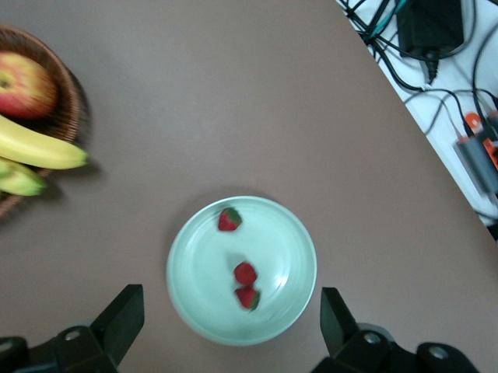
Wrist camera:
Operator: If this photo were flipped vertically, which side of the banana would the berries appear on, left or right?
Robot: right
Operator: In Hebrew reading order, which of the banana or the berries would be read first?
Robot: the berries
Operator: If the left and right halves of the photo were swapped, would the part of the basket at (68, 116) end up in the left half?
Robot: no
Operator: Cropping in from just one edge, from which edge, bottom or top, would the banana survive longer than the berries?
Robot: bottom
Operator: If a horizontal line swept down the image from its top edge, which would it touch first, the banana or the berries?
Robot: the banana
